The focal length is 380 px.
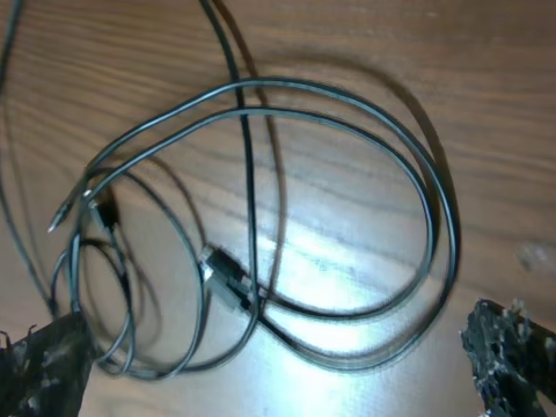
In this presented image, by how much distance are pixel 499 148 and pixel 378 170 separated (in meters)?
0.055

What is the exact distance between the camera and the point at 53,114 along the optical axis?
0.903 ft

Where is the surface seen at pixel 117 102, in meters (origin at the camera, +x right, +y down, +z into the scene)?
(-0.108, -0.072, 0.249)

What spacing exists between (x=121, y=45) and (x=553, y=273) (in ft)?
0.896

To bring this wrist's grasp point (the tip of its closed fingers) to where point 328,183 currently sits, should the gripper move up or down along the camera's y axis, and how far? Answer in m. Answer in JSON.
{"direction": "up", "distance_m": 0.048}

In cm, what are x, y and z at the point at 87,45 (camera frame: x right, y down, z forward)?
(-12.7, -10.9, 24.6)

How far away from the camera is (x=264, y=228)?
0.766 feet

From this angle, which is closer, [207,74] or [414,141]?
[414,141]

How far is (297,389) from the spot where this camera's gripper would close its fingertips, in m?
0.190

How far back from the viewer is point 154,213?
0.265 metres

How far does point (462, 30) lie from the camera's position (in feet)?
0.544

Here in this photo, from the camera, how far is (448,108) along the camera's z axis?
0.580 feet

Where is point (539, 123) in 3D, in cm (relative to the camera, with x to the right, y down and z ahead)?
(11.4, -3.7, 16.5)

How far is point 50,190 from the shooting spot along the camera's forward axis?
30.1 centimetres

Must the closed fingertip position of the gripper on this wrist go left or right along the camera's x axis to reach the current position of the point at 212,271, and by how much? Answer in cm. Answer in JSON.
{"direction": "left", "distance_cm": 4.1}

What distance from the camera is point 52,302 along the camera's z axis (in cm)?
34.3

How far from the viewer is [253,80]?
203 mm

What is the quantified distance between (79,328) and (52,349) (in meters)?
0.011

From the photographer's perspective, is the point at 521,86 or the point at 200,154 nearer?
the point at 521,86

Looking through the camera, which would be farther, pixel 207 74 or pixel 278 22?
pixel 207 74

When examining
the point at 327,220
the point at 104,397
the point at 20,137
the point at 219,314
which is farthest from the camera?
the point at 104,397

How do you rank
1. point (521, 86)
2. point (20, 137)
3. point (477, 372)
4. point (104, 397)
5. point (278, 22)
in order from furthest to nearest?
point (104, 397) → point (20, 137) → point (278, 22) → point (521, 86) → point (477, 372)

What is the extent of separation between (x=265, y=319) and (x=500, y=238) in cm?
14.8

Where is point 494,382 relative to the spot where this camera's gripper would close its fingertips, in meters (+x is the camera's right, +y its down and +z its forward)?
(0.051, 0.005, -0.009)

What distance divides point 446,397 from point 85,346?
0.208 m

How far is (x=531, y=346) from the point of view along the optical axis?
73 mm
